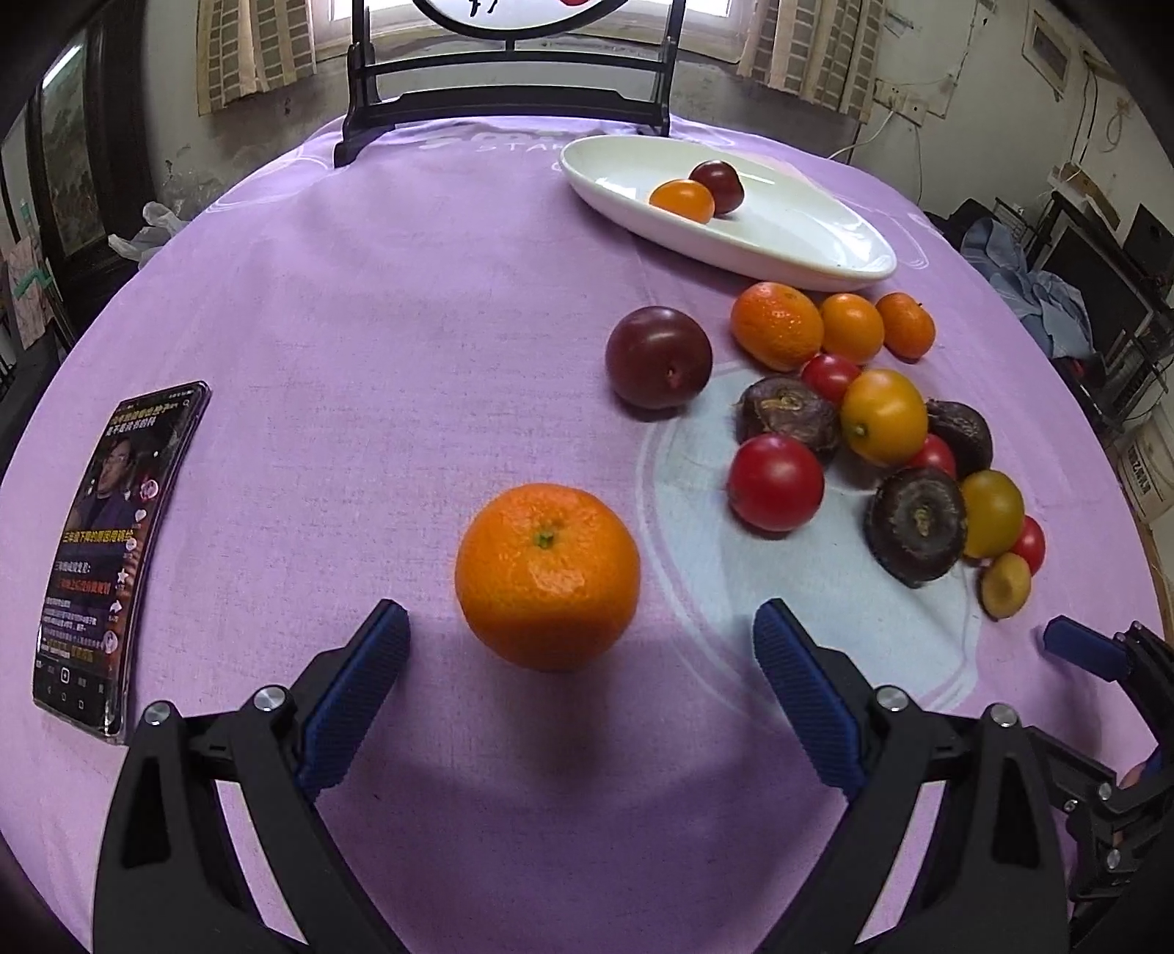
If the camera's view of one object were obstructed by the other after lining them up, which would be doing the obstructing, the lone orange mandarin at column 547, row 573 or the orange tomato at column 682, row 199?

The lone orange mandarin

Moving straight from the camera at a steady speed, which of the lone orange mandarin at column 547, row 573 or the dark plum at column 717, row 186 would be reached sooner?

The lone orange mandarin

